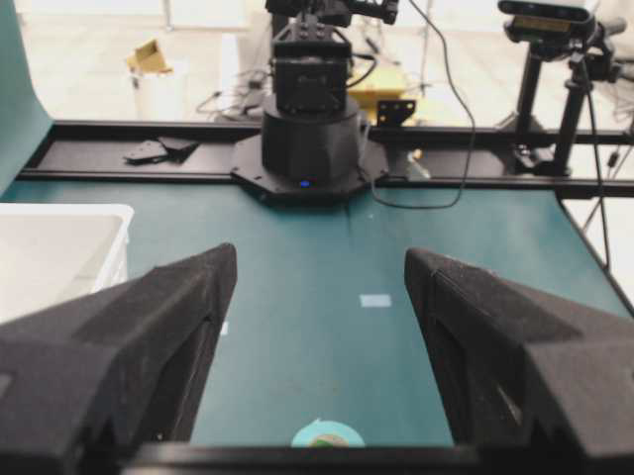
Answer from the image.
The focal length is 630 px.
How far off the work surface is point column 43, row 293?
Its height is 3.4 centimetres.
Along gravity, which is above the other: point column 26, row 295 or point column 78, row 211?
It's point column 78, row 211.
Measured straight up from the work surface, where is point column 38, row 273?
Its height is 5.4 centimetres.
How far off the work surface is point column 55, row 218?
Its height is 10.8 centimetres.
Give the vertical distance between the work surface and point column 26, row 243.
It's 8.4 centimetres up.
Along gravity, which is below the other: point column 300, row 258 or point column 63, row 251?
It's point column 300, row 258.
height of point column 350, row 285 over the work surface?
Its height is 0.0 centimetres.
